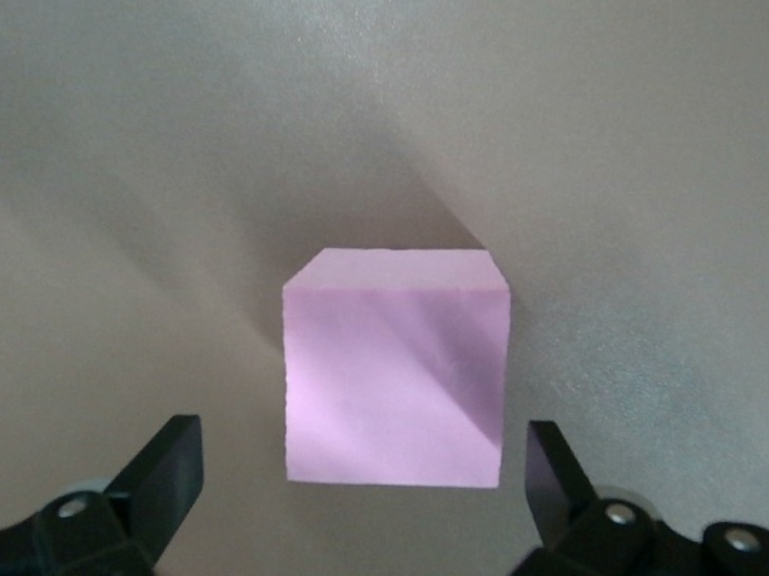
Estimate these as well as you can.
The pink block @ (397, 334) lies at roughly 152 mm from the camera.
The true width of the pink block @ (397, 334) is 60 mm.
